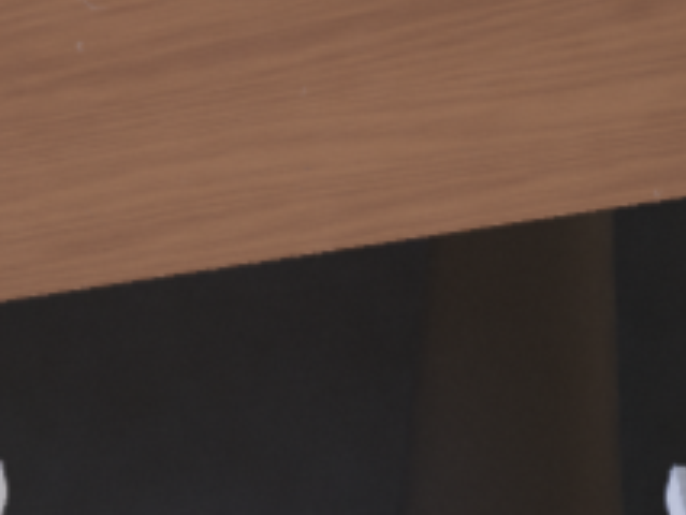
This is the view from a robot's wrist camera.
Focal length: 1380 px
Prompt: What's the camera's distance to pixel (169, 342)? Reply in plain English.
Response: Around 855 millimeters.

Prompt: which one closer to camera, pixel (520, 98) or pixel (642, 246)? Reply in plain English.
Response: That's pixel (520, 98).

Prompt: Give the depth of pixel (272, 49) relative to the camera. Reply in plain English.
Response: That's 279 millimeters.

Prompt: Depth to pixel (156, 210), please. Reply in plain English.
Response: Around 313 millimeters.

